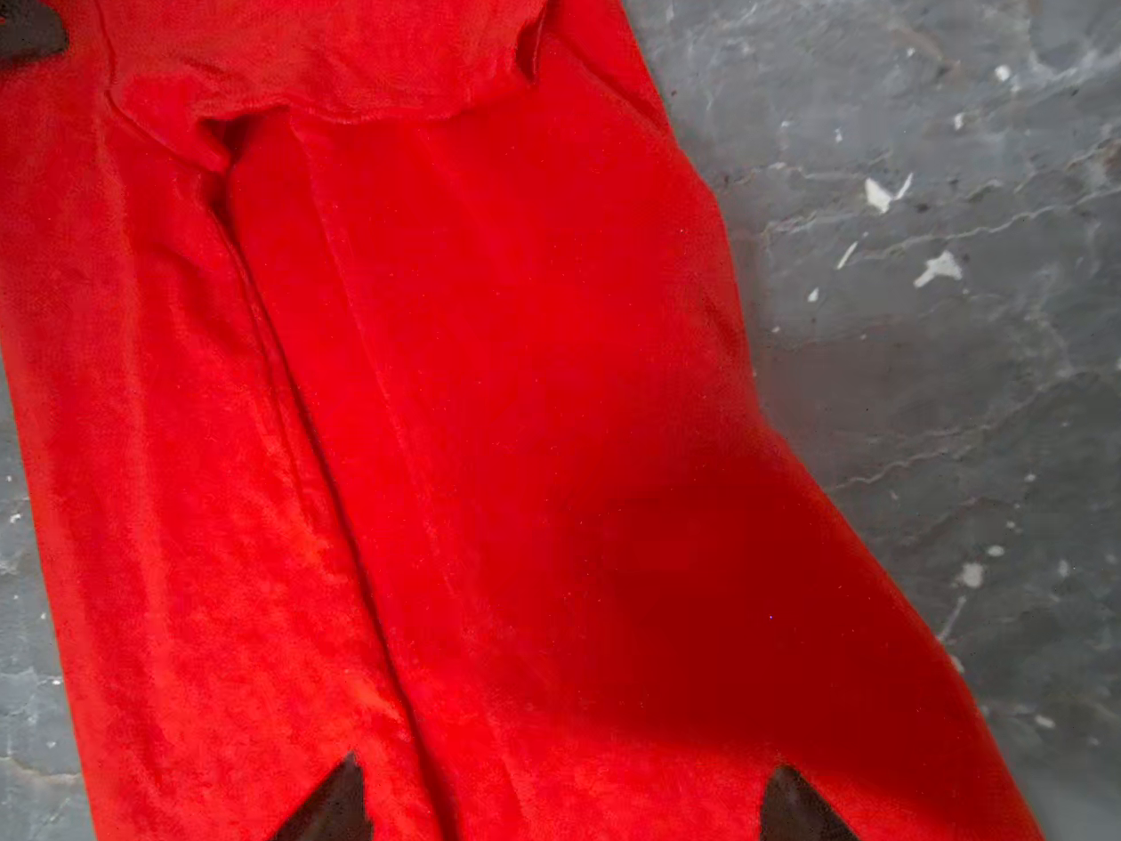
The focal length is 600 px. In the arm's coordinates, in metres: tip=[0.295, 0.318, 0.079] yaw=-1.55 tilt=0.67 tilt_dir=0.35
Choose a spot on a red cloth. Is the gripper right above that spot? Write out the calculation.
Red cloth: pixel (434, 521)
Going straight down, the gripper lands at: (625, 695)
Gap right in the image ~ -0.056 m
Gap up in the image ~ 0.043 m
Image right, in the arm's axes = (cos(yaw), sin(yaw)) = (cos(-1.55), sin(-1.55)) = (0.021, -1.000)
Image up, in the arm's axes = (-sin(yaw), cos(yaw)) = (1.000, 0.021)
Move = gap right * image right + gap up * image up = -0.056 * (0.021, -1.000) + 0.043 * (1.000, 0.021) = (0.042, 0.057) m
Target = tip + move = (0.295, 0.318) + (0.042, 0.057) = (0.337, 0.375) m
Distance to move = sqrt(0.042**2 + 0.057**2) = 0.071 m
Lined up (within 0.02 m)? 0.071 >= 0.02, so no
